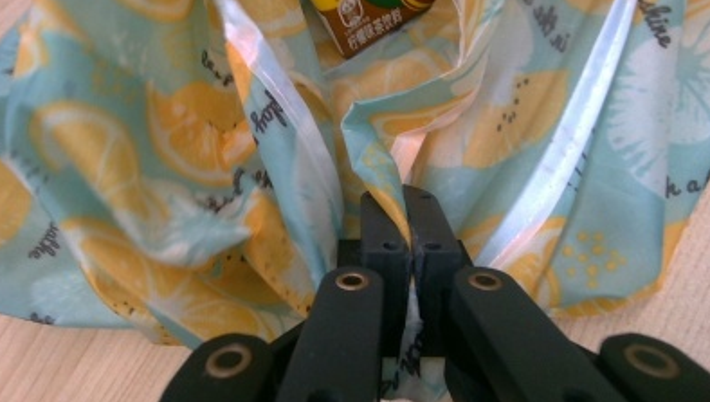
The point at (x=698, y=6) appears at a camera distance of 0.105 m.
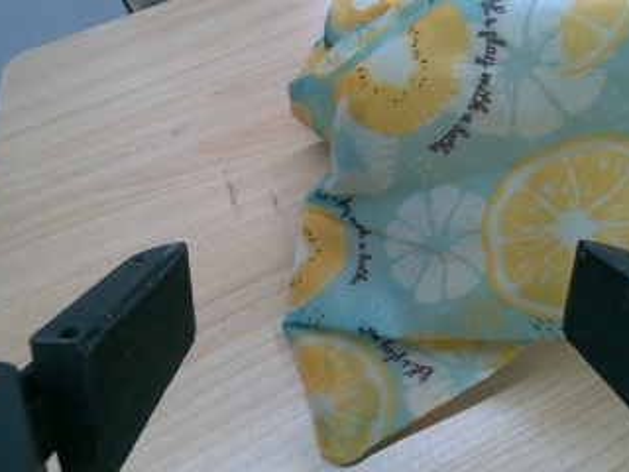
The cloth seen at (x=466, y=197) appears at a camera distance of 0.130 m.
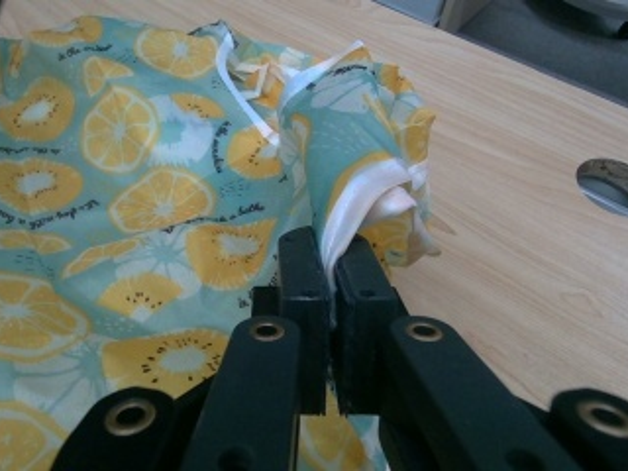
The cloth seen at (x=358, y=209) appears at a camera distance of 0.107 m.
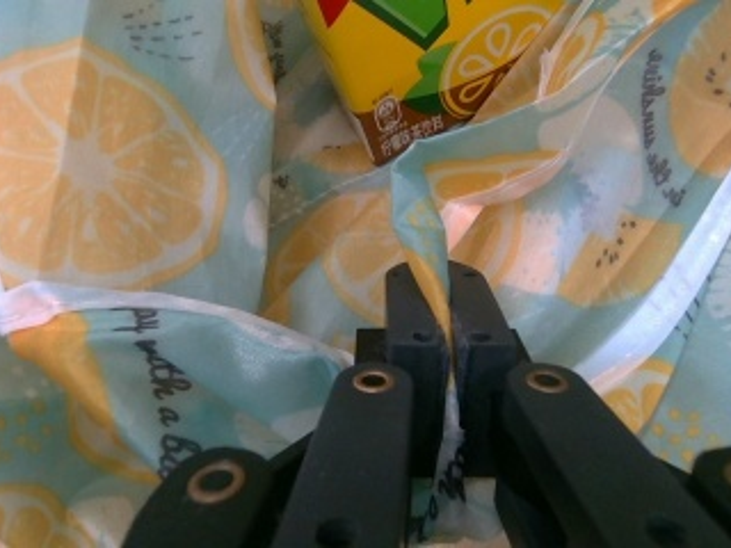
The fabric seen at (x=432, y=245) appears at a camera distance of 0.095 m.
